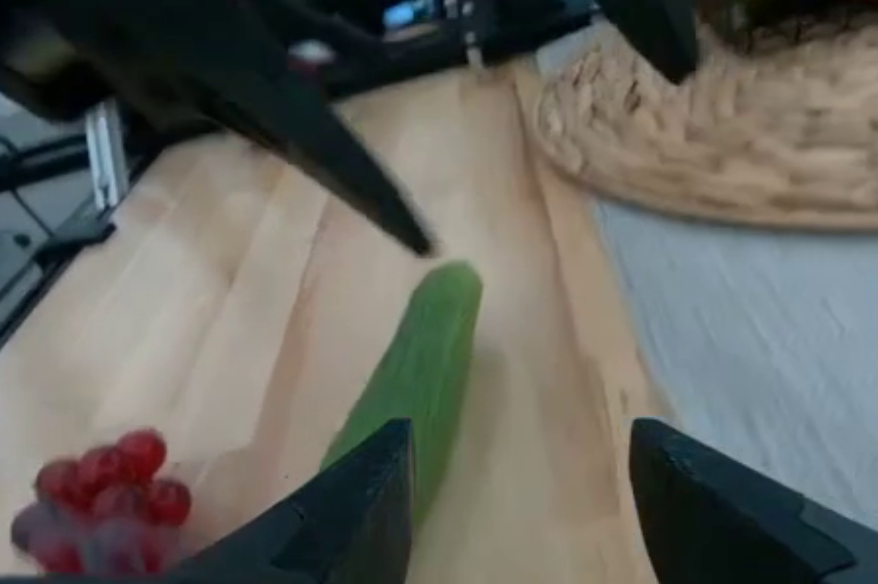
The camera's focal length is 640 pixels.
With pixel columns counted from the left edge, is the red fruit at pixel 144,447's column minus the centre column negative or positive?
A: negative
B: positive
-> A
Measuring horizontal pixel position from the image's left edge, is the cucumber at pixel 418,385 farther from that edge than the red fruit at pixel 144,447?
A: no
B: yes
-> B
